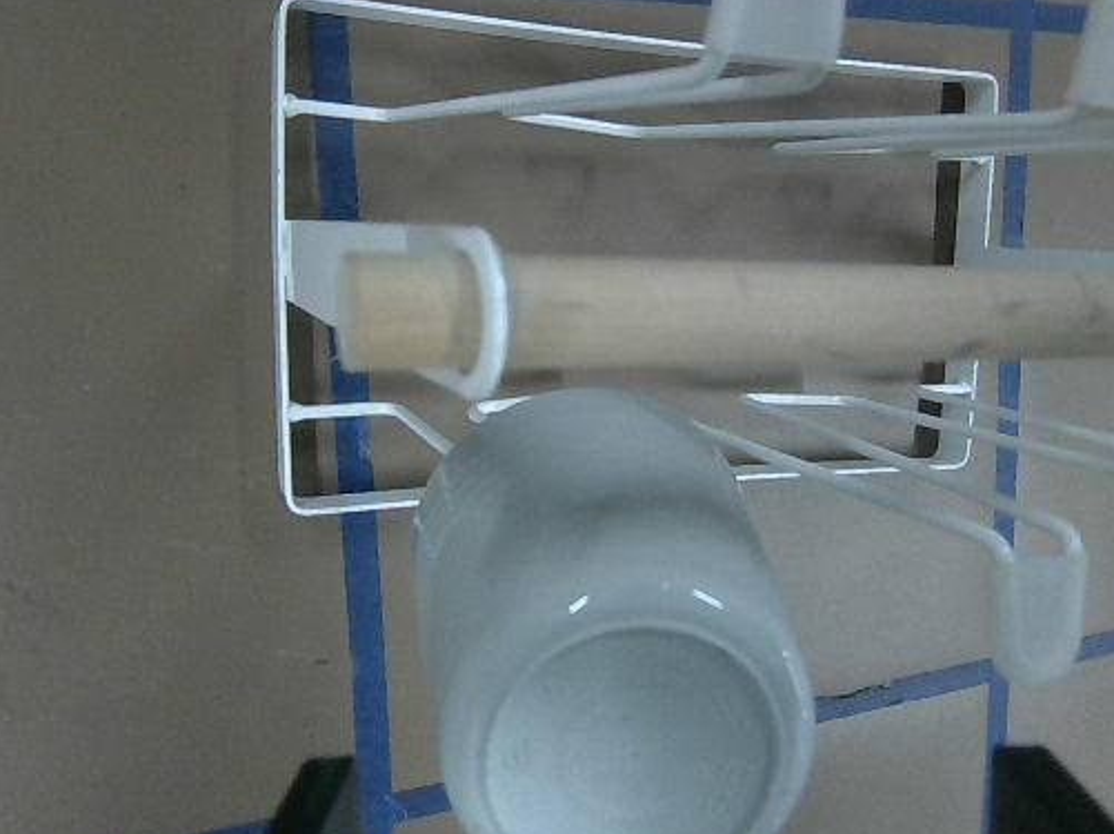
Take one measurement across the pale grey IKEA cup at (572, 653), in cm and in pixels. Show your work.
True size ≈ 5.5 cm
Edges: (432, 676), (786, 620)
Size in the image = sqrt((786 - 432)^2 + (676 - 620)^2) = 358 px
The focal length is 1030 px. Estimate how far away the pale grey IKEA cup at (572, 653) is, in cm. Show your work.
Depth = focal length * true size / size in the image = 1030 * 5.5 / 358 = 15.8 cm
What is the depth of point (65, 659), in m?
0.27
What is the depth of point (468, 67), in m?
0.28
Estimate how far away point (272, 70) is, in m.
0.26
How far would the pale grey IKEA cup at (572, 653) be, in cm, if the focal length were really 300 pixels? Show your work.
Depth = focal length * true size / size in the image = 300 * 5.5 / 358 = 4.6 cm
